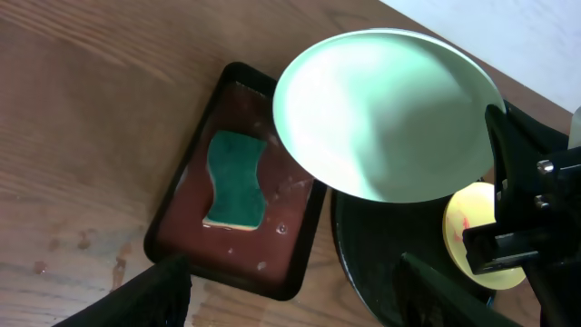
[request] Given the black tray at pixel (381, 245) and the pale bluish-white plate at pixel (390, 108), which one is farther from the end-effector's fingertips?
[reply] The black tray
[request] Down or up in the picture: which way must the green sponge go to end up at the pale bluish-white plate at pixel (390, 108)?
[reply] Up
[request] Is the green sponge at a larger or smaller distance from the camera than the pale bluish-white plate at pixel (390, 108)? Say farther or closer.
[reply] Farther
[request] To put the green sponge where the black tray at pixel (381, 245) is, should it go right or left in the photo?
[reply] Right
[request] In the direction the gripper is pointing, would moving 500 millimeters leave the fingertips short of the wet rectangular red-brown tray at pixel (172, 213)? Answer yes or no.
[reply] No
